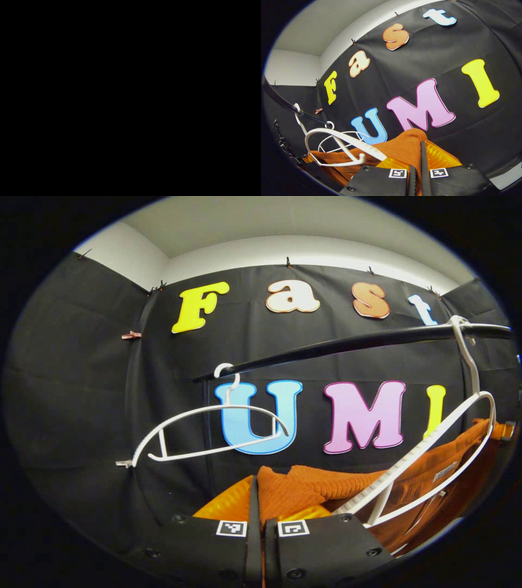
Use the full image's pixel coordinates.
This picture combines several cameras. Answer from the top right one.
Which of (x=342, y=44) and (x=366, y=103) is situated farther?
(x=342, y=44)

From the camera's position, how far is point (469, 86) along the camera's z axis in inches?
16.79

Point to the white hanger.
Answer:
(338,140)

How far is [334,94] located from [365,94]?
408 millimetres

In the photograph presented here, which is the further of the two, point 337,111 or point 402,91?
point 337,111

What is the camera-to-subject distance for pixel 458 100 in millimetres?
455

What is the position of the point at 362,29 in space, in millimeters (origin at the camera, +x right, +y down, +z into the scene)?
(-585, -1258, 1338)

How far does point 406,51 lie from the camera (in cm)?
60.6

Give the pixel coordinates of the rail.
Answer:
[281,100]

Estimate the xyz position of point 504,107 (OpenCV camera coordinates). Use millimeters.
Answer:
(613, 76, 312)

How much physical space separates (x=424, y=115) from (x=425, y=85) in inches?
7.37

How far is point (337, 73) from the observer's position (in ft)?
2.97

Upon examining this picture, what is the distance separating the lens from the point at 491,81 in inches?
14.19

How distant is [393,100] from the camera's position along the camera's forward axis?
2.066ft

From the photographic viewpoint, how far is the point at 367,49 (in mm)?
765

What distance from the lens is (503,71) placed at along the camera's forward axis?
309 millimetres

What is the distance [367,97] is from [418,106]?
1.215 ft

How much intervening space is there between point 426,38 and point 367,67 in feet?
1.61

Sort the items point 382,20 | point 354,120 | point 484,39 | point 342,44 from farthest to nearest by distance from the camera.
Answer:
1. point 342,44
2. point 382,20
3. point 354,120
4. point 484,39
